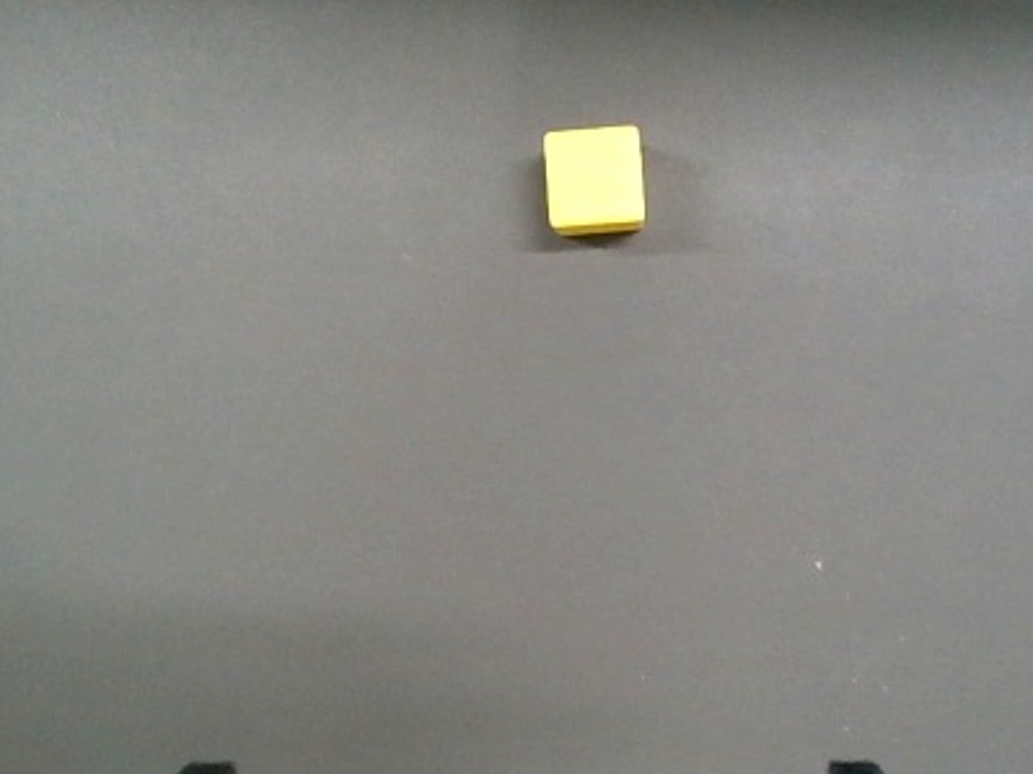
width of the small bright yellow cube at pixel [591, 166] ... 2.0 in
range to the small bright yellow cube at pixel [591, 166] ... 20.5 in
